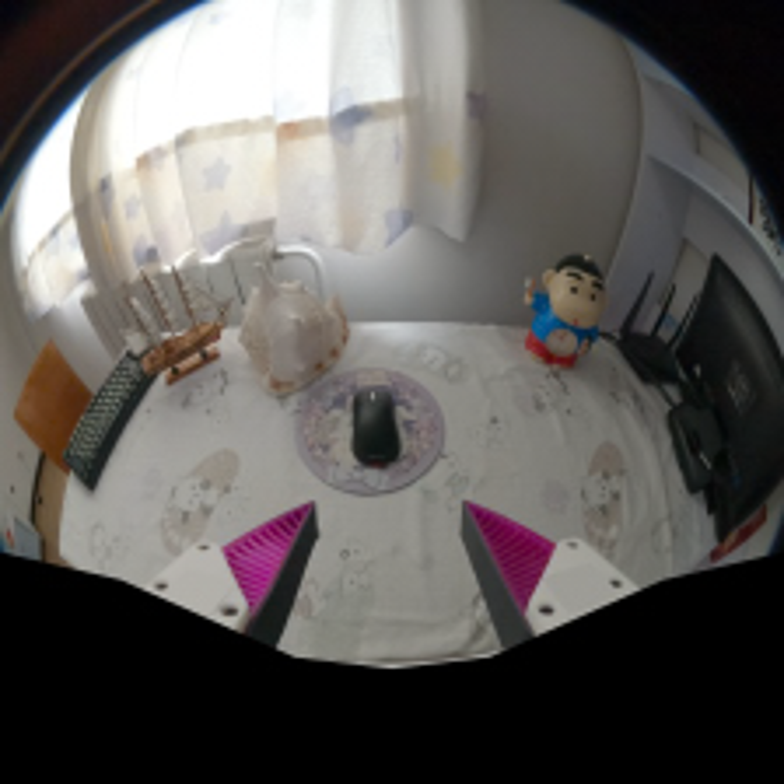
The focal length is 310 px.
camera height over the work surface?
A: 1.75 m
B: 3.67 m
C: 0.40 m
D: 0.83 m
C

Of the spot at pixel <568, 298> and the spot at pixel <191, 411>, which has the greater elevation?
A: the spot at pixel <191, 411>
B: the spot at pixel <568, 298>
B

